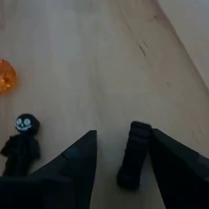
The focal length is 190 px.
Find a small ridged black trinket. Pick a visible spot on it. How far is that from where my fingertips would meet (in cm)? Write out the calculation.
Where the fingertips would meet: pixel (121, 138), depth ≈ 10.9 cm
Small ridged black trinket: pixel (135, 154), depth ≈ 9.9 cm
Ahead = object depth − fingertip depth = 9.9 − 10.9 = -1.0 cm
Right of the fingertips ≈ 0.6 cm
Down from the fingertips ≈ 0.7 cm
Total distance = √(ahead² + right² + down²) = √((-1.0)² + 0.6² + 0.7²) = 1.4 cm
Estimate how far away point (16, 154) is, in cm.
9.9
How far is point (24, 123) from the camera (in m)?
0.104
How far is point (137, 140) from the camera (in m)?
0.102
